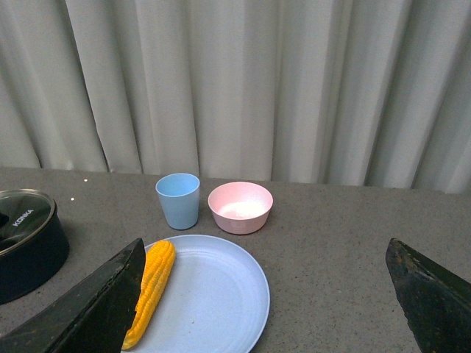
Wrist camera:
[request] Swinging the camera to the left, is the corn lost from view earlier or later than the middle of the current shot?
[reply] later
[request] To find the corn in a copy of this photo rotated 180 degrees, should you look on the left or right?
[reply] right
